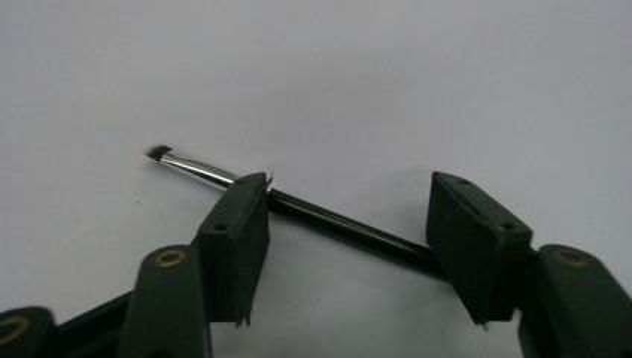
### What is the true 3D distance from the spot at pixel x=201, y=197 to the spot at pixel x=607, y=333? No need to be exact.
11cm

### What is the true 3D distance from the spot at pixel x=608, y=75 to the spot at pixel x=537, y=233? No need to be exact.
8cm

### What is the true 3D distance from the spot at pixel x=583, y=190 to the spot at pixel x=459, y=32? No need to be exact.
8cm

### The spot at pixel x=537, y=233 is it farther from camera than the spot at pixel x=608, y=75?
nope

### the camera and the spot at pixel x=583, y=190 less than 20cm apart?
yep

